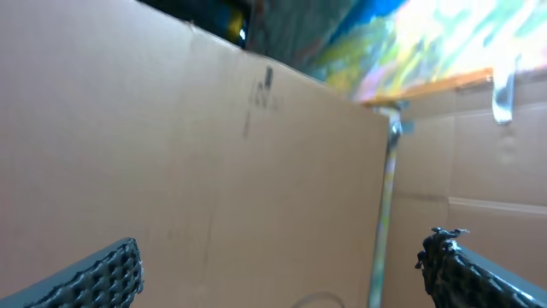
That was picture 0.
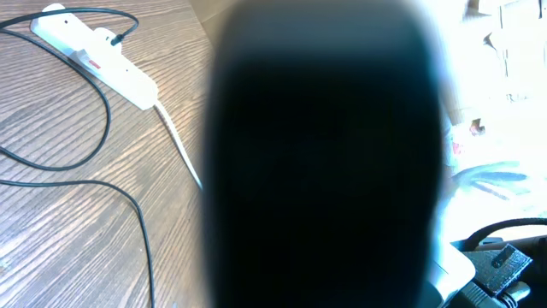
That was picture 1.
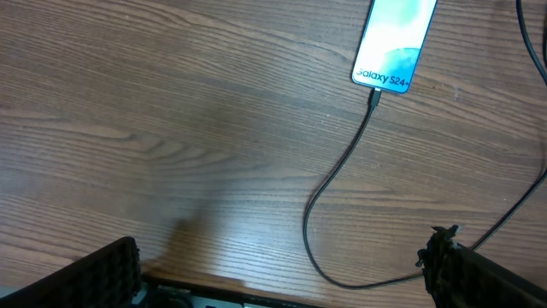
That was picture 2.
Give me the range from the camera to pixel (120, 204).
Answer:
About 38.1 cm.
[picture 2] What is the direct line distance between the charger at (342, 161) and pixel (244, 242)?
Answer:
Roughly 18.0 cm.
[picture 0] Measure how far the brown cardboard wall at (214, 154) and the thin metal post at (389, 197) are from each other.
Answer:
Roughly 76.1 cm.
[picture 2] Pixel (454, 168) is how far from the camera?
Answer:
I'd say 38.4 cm.
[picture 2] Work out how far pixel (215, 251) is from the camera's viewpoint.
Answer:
Estimated at 40.1 cm.
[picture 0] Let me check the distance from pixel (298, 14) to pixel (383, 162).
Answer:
Somewhere around 150.2 cm.
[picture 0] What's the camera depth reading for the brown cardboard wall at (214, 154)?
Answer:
Looks like 70.5 cm.
